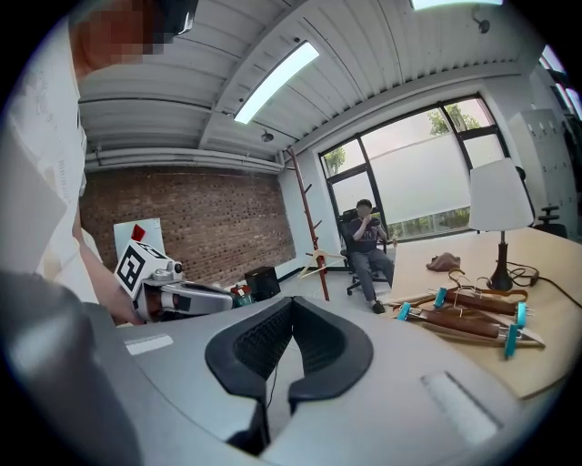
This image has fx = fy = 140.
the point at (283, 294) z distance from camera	225.2 centimeters
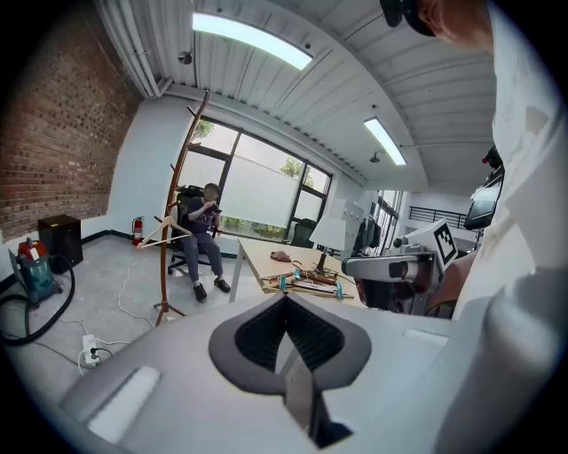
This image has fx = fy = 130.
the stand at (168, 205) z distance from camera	64.6 centimeters
